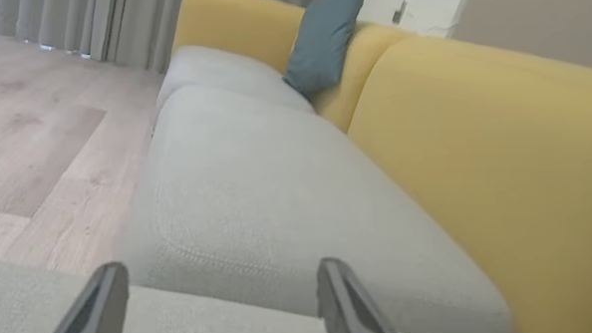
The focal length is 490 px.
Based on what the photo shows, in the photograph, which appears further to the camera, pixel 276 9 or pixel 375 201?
pixel 276 9

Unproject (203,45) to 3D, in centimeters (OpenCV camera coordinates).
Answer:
(-52.5, -68.1, 282.4)

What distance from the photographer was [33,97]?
214.5 centimetres

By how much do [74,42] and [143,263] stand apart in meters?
3.347

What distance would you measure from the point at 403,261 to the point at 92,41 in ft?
10.963

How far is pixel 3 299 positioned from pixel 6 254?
29.75 inches

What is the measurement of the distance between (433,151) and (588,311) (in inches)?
20.74

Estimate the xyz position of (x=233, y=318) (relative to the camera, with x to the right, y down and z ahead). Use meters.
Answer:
(-0.054, 0.135, 0.420)

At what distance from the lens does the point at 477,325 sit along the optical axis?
0.694 metres

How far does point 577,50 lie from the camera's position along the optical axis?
1322 millimetres

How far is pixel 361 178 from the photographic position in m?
1.029

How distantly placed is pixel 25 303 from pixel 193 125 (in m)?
0.747

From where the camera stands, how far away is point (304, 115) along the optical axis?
61.39 inches

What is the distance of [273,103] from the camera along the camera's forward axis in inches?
62.80

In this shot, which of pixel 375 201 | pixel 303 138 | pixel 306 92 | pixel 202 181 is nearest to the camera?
pixel 202 181

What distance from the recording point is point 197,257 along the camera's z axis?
0.589m

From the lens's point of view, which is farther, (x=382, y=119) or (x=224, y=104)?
(x=382, y=119)

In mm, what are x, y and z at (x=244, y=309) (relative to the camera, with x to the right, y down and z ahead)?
(-47, 133, 442)

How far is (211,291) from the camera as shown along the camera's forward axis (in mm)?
581

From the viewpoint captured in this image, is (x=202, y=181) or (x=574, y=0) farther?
(x=574, y=0)

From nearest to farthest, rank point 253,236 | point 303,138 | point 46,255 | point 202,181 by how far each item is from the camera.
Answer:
point 253,236 < point 202,181 < point 46,255 < point 303,138

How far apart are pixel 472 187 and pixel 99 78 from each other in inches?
99.53

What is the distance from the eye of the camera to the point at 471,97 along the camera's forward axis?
3.595ft
